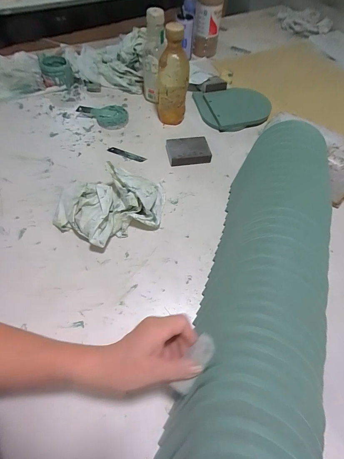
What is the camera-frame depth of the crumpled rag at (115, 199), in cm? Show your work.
Edges: (66, 187), (157, 228)
Physical span across the view: about 19.8 cm
Span in pixels = sqrt((157 - 66)^2 + (228 - 187)^2) = 100 px
Focal length: about 240 px
Depth = focal length * physical span / span in pixels = 240 * 19.8 / 100 = 47.5 cm
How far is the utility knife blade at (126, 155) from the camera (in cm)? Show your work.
Edges: (107, 148), (144, 161)
Physical span across the view: about 9.6 cm
Span in pixels = sqrt((144 - 107)^2 + (161 - 148)^2) = 39 px
Depth = focal length * physical span / span in pixels = 240 * 9.6 / 39 = 59.1 cm
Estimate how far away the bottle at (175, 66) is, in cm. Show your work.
Edges: (176, 21), (170, 125)
Physical span across the view: about 24.9 cm
Span in pixels = sqrt((176 - 170)^2 + (125 - 21)^2) = 104 px
Depth = focal length * physical span / span in pixels = 240 * 24.9 / 104 = 57.5 cm
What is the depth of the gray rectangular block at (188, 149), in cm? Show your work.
Edges: (167, 153), (210, 149)
Physical span across the view: about 10.6 cm
Span in pixels = sqrt((210 - 167)^2 + (153 - 149)^2) = 43 px
Depth = focal length * physical span / span in pixels = 240 * 10.6 / 43 = 59.2 cm
